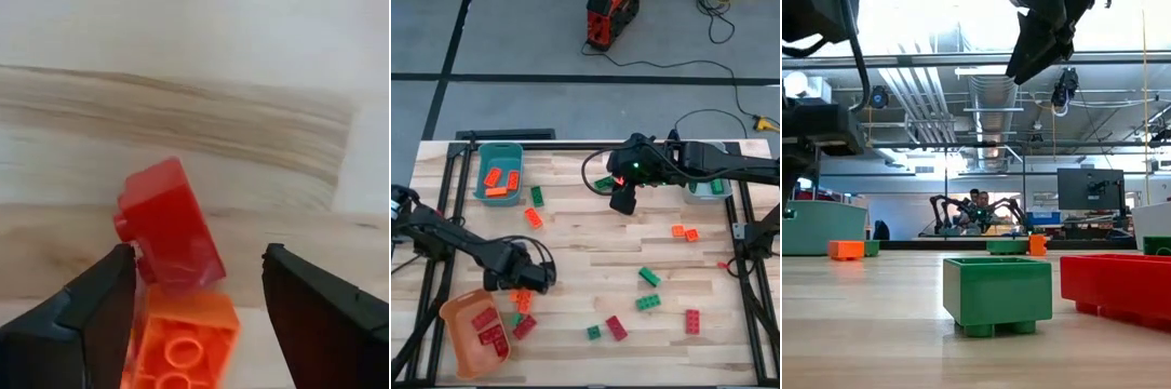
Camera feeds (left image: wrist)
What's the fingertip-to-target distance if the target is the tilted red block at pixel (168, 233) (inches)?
Distance from the claw tips to the tilted red block at pixel (168, 233) is estimated at 0.6 in.
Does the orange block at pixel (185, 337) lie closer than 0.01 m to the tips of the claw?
No.
